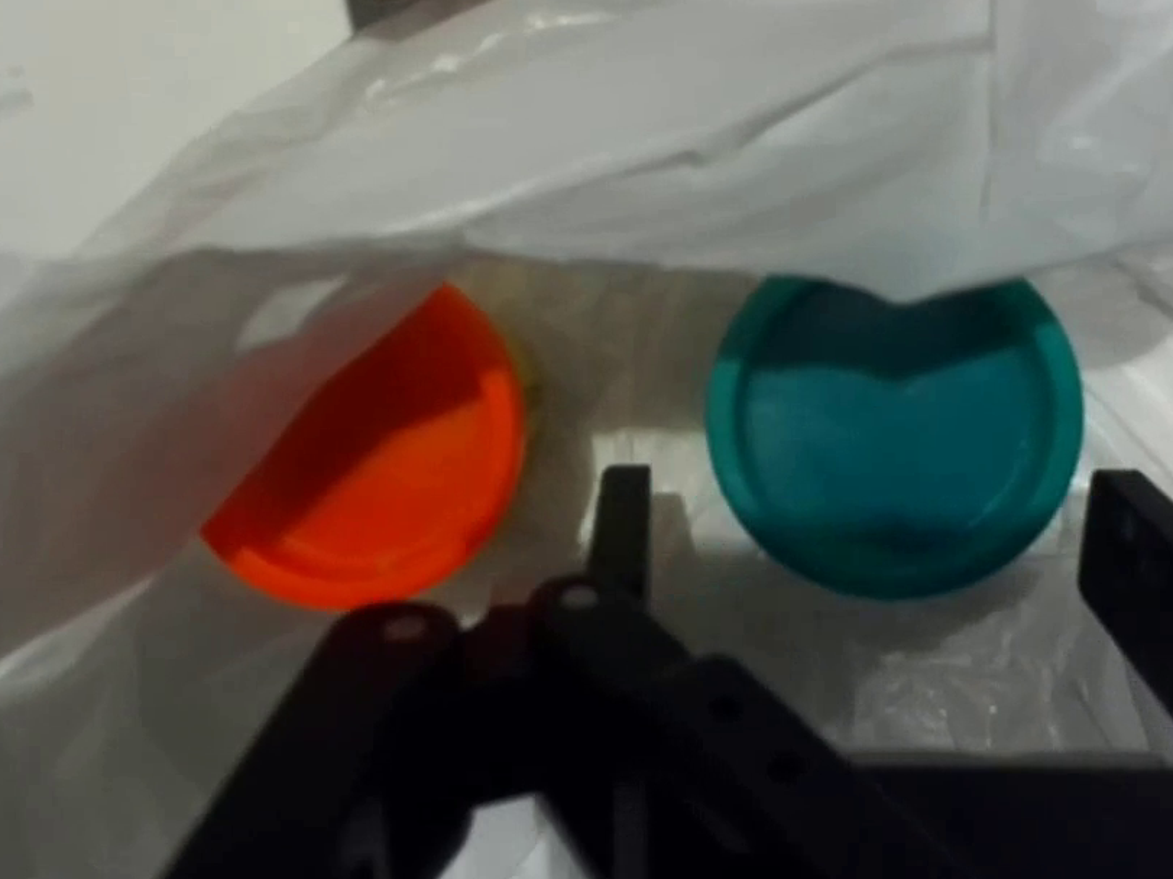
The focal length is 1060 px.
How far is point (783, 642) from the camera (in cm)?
19.7
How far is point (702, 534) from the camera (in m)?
0.197
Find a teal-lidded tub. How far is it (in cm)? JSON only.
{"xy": [898, 441], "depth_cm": 16.9}
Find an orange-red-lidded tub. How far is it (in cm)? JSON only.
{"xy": [405, 499], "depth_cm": 17.9}
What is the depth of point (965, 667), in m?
0.195
